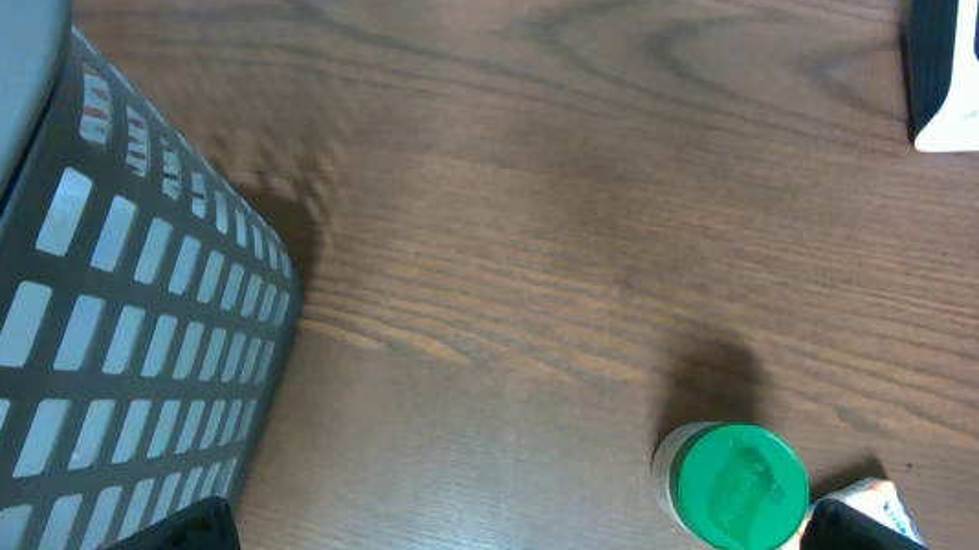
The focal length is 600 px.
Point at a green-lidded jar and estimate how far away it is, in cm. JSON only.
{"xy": [726, 470], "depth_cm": 30.2}
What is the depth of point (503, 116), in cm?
42.9
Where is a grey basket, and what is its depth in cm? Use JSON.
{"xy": [112, 294], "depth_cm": 20.8}
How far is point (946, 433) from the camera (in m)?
0.376
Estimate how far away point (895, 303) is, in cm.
39.1
